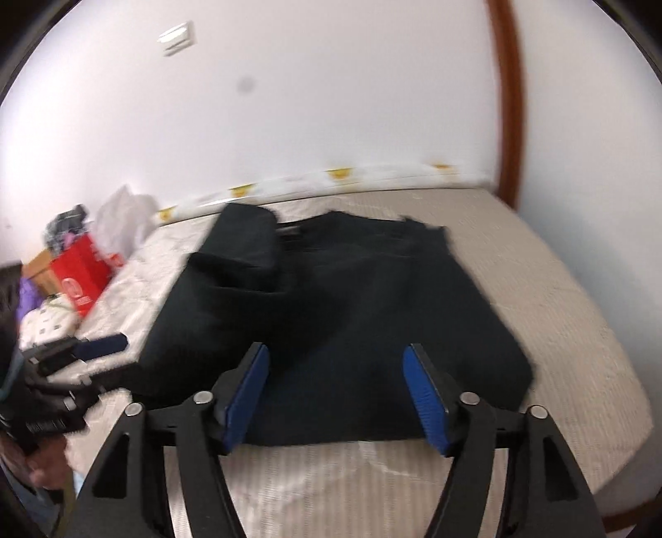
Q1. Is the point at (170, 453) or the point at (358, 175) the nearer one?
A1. Going with the point at (170, 453).

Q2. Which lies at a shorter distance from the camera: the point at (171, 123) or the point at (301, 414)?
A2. It's the point at (301, 414).

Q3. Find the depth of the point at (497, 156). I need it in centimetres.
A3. I'd estimate 52.8 cm.

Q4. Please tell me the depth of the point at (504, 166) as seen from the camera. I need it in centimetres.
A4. 51.7 cm, roughly.

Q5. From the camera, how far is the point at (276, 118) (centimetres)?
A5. 50.4 cm, roughly.

